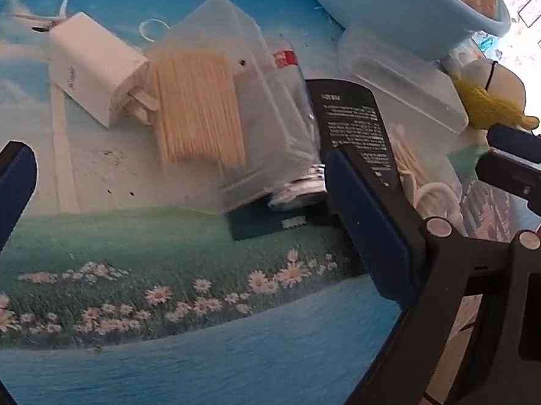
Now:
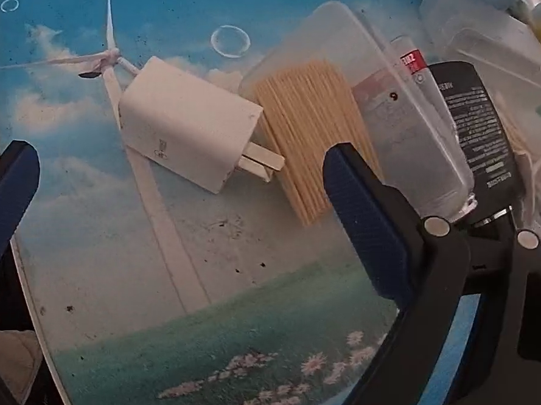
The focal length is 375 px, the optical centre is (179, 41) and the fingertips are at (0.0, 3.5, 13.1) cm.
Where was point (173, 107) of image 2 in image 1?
[85, 44]
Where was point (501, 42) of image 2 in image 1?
[404, 77]
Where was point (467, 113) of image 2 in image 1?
[349, 123]
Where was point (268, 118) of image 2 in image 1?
[156, 75]
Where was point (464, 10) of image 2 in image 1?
[372, 44]
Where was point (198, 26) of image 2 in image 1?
[133, 15]
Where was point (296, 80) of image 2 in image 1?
[190, 58]
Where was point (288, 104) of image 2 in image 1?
[174, 68]
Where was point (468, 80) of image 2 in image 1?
[360, 99]
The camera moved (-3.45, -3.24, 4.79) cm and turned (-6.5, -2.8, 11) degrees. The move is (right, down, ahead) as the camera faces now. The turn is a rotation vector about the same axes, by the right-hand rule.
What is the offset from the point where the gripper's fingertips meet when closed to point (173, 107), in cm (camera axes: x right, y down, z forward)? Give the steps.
In image 1: (85, 44)
Lens distortion: small
Corrected for the turn = (85, 44) rotated by (6.5, 2.8, -11) degrees = (102, 18)
Disparity in y = 18 - 107 = -89 px
Pixels from centre = 18 - 41 = -23 px
Depth = (focal length * move down - pixels from centre * move ahead) / disparity = (375 * (-3.24) - (-23) * 4.79) / (-89) = (-1215 - (-110.17)) / (-89) = -1104.83 / (-89) = 12.4 cm
Right of the camera = (x - centre x) * depth / focal length = (173 - 179) * 12.4 / 375 = -0.2 cm
Down from the camera = (y - centre y) * depth / focal length = (107 - 41) * 12.4 / 375 = 2.2 cm
Offset = (right, down, depth) - fingertips = (-0.2, 2.2, 12.4) - (0.0, 3.5, 13.1) = (-0.2, -1.3, -0.7) cm
Between the fingers? maybe
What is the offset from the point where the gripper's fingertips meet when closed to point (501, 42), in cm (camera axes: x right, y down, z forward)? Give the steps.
In image 1: (404, 77)
Lens distortion: too large to triangulate
Depth: about 17.4 cm
Right of the camera: about 20.6 cm
Down from the camera: about 0.1 cm
Offset = (right, down, depth) - fingertips = (20.6, 0.1, 17.4) - (0.0, 3.5, 13.1) = (20.6, -3.4, 4.3) cm
Between the fingers? no
